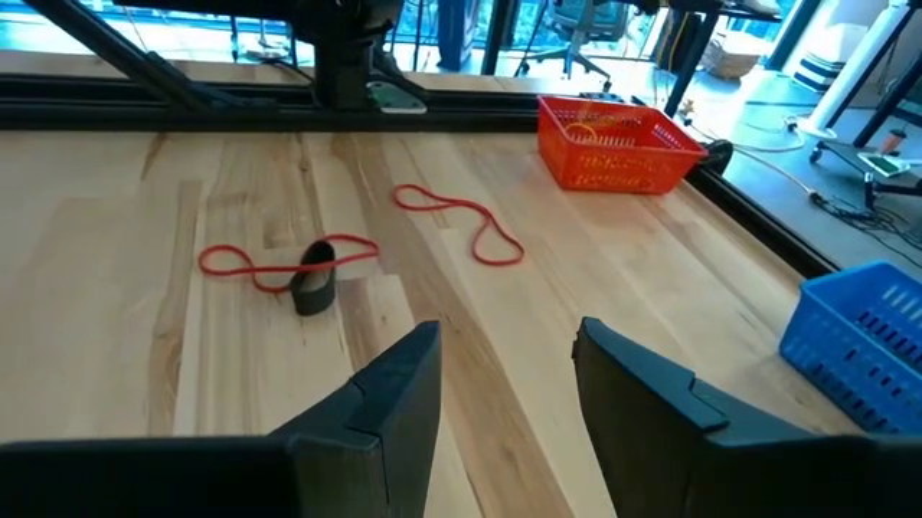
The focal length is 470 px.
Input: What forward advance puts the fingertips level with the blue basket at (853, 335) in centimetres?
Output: 15.4 cm
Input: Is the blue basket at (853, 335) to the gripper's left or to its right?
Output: right
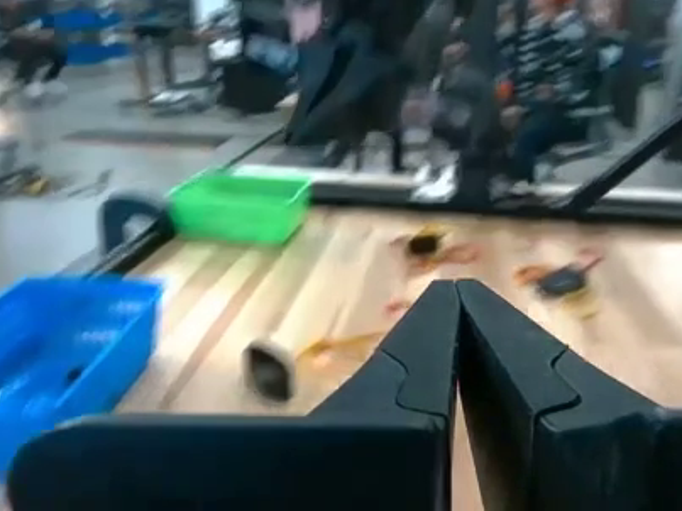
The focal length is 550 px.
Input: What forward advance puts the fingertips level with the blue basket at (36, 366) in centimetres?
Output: 24.5 cm
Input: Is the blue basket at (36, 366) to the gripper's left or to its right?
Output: left
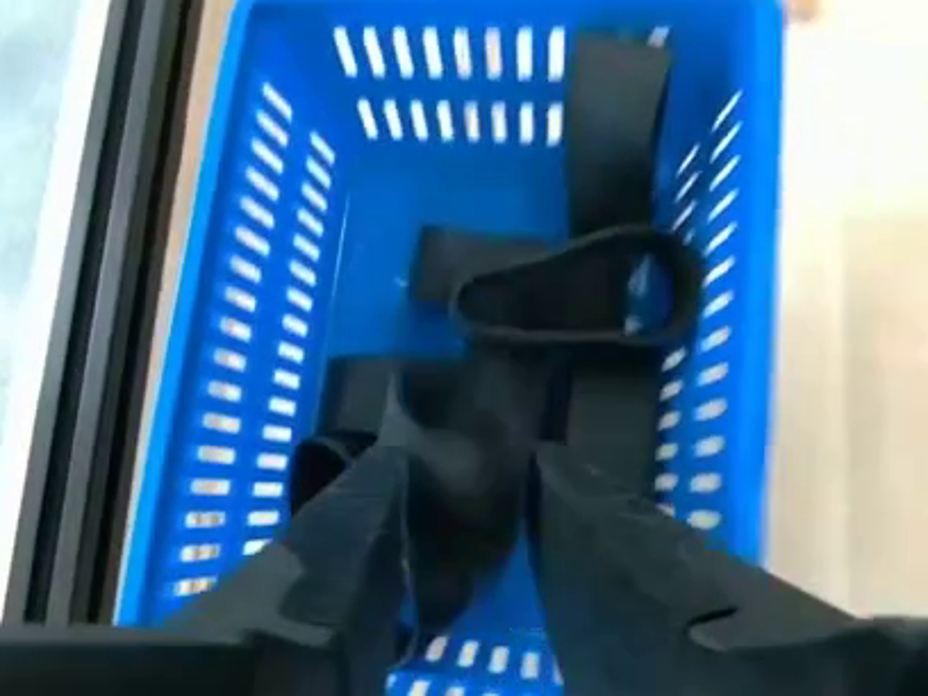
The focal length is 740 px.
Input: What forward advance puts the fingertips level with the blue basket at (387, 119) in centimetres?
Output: 9.5 cm
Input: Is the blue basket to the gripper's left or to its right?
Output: left
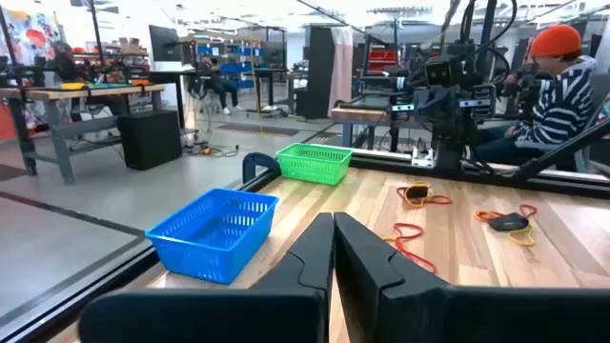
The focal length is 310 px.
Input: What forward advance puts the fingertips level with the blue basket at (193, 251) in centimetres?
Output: 19.1 cm
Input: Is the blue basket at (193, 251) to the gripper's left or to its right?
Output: left
